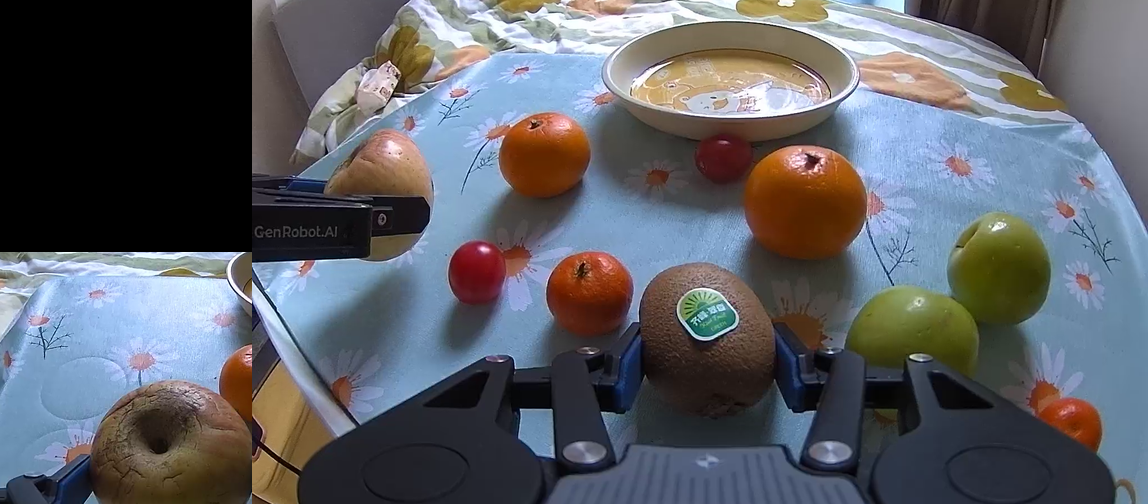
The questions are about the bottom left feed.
Give me the depth of the table seen at [68, 356]. Report lengths in mm.

307

Tell me if the wrinkled yellow-brown apple seen at [172, 462] is farther away than the spot at [193, 256].

no

Not the pixel distance, the real one: how far is the wrinkled yellow-brown apple seen at [172, 462] from the table seen at [68, 356] (mm)?

208

The spot at [156, 272] is how far from the camera (mm)?

831

what depth is the spot at [49, 401] at
Report lengths in mm.

269

What depth would a depth sensor at the camera report for the spot at [177, 372] (mm)?

277

The spot at [143, 486] is how far from the camera (mm)?

117

Need the farther of the spot at [121, 348] and the spot at [96, 397] from the camera.

spot at [121, 348]

